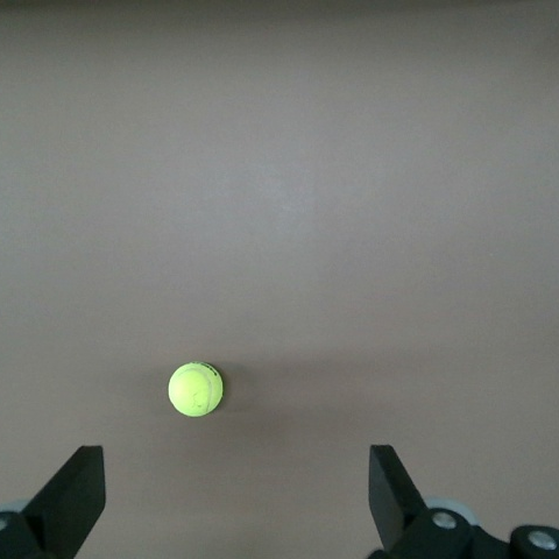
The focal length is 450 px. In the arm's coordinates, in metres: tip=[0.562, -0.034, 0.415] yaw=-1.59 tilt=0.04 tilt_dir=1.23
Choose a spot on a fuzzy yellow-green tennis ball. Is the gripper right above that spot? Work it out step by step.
Fuzzy yellow-green tennis ball: at (195, 389)
Going straight down, the gripper lands at: (271, 308)
Offset right in the picture ≈ -0.088 m
Offset up in the picture ≈ -0.087 m
Picture right, in the arm's axes = (cos(yaw), sin(yaw)) = (cos(-1.59), sin(-1.59)) = (-0.019, -1.000)
Picture up, in the arm's axes = (-sin(yaw), cos(yaw)) = (1.000, -0.019)
Move = offset right * picture right + offset up * picture up = -0.088 * (-0.019, -1.000) + (-0.087) * (1.000, -0.019) = (-0.085, 0.090) m
New position = tip + move = (0.562, -0.034) + (-0.085, 0.090) = (0.477, 0.056) m
Distance to move = sqrt((-0.085)^2 + 0.090^2) = 0.124 m
Lined up (within 0.02 m)? 0.124 >= 0.02, so no
